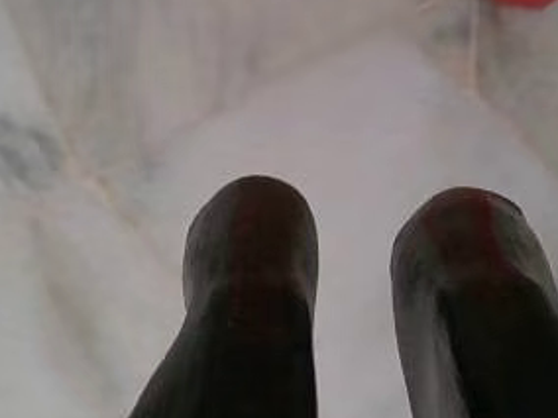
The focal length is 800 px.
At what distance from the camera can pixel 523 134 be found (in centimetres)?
65.7

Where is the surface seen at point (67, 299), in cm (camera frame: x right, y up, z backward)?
(-19.8, -8.5, -75.3)

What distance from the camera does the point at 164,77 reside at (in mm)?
731

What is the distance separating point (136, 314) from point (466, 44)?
380mm

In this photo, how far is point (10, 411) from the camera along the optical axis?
30.34 inches

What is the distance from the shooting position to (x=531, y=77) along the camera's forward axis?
0.657m

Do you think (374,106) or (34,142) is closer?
(374,106)

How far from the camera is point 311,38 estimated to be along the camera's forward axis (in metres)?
0.699

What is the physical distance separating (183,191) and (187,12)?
0.163 meters

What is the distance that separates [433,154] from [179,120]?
0.230m

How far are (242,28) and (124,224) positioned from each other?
0.209 meters

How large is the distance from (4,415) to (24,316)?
0.098 metres

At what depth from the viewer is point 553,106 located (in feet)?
2.141

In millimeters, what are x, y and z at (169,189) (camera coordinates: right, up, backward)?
(-99, 18, -729)

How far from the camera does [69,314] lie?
2.469ft

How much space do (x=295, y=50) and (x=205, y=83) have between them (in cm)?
8.8

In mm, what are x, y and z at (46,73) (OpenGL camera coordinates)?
(-222, 129, -761)

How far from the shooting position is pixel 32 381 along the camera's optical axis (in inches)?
30.05

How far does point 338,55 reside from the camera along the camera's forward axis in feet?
2.274
